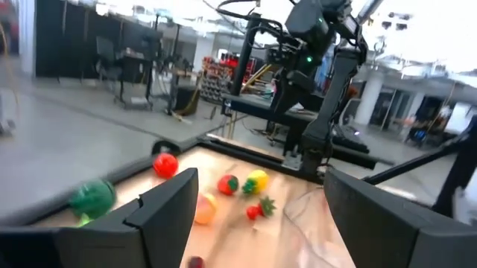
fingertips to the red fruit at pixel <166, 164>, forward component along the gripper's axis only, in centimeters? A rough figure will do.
Along the tool axis, the red fruit at pixel <166, 164> sits beyond the tool tip by 35 centimeters.
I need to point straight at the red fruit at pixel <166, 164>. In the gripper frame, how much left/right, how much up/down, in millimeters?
The in-plane displacement from the gripper axis to the red fruit at pixel <166, 164> amounts to 163 millimeters to the left and 167 millimeters down.
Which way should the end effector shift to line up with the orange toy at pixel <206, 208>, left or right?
To reach the orange toy at pixel <206, 208>, the hand has to go left.
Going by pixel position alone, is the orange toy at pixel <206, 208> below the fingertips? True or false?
True.
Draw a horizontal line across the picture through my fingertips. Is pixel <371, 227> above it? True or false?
False.
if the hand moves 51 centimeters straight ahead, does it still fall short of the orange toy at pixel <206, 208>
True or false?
False
